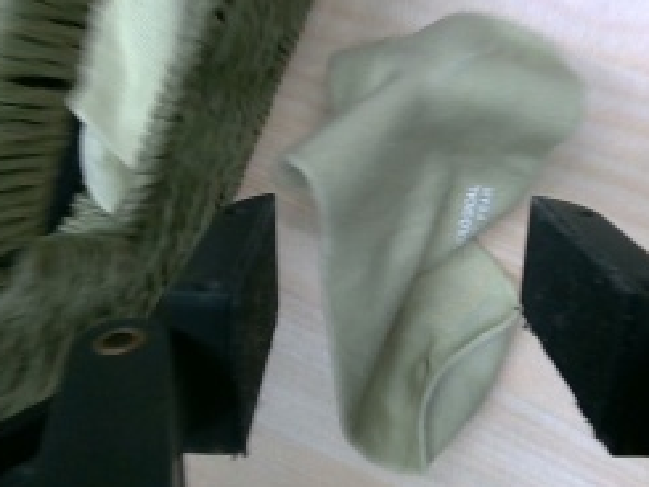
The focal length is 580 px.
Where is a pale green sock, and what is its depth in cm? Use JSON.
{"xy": [427, 234], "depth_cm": 18.0}
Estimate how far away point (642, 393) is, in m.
0.074
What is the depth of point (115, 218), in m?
0.127
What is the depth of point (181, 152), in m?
0.143
